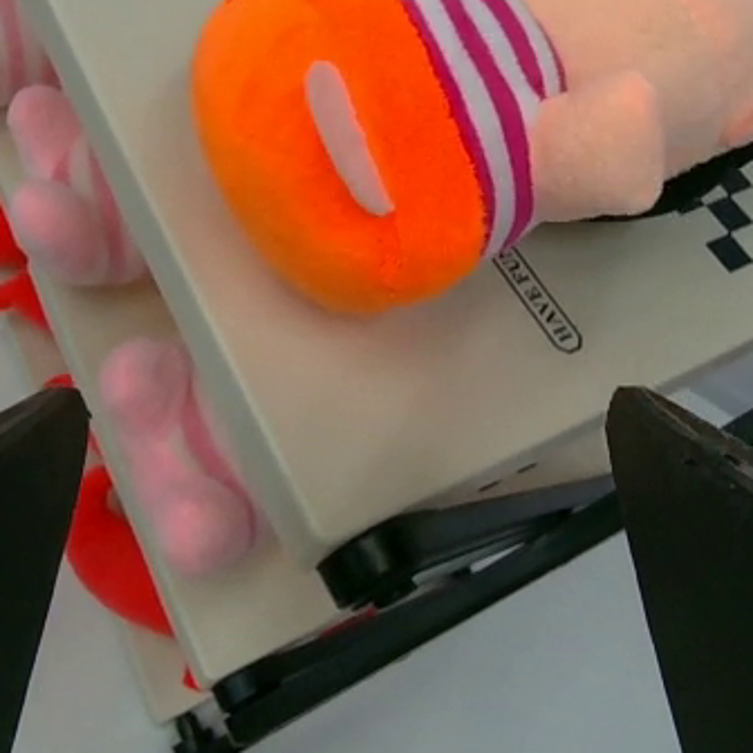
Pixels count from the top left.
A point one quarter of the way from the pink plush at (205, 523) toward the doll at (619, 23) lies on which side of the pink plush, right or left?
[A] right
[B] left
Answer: A
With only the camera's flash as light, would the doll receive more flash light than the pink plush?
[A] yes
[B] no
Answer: A
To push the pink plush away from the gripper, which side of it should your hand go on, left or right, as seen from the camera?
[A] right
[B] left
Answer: A
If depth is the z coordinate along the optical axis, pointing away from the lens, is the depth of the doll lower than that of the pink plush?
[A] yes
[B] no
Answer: A
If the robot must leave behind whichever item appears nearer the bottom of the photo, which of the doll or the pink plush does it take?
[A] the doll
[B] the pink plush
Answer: A
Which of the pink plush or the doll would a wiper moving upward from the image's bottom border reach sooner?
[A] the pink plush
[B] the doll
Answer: A
